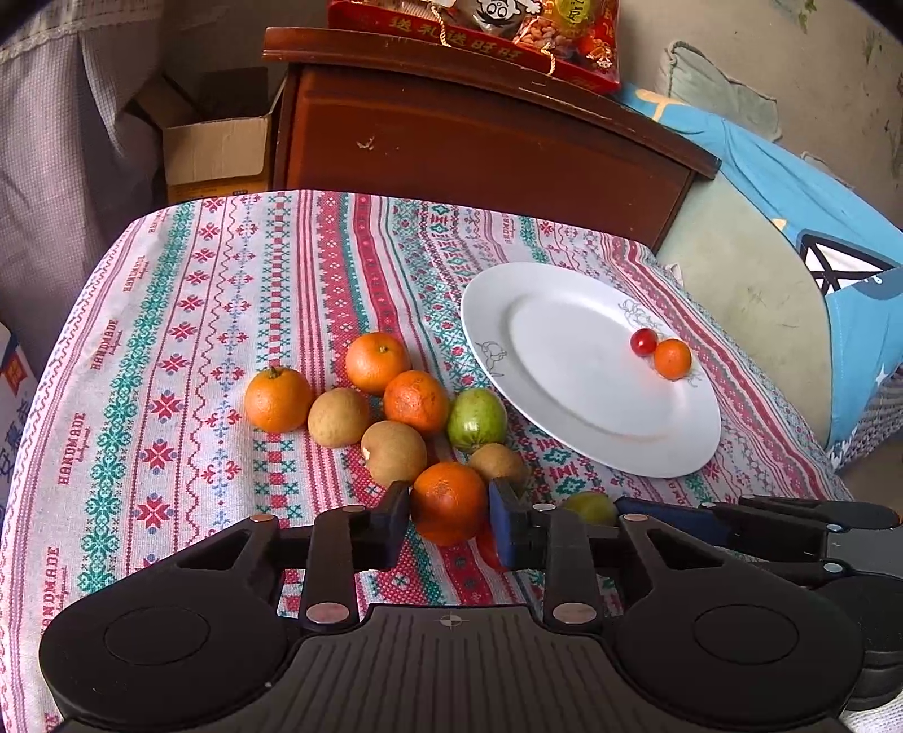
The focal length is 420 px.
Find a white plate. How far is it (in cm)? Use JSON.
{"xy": [550, 332], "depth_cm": 28.8}
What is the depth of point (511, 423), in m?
0.22
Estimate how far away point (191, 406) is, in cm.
17.8
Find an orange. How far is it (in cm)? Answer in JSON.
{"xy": [450, 499], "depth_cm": 14.6}
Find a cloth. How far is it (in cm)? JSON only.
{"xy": [142, 456], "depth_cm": 15.0}
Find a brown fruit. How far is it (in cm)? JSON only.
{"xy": [393, 449], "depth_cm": 16.9}
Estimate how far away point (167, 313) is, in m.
0.21
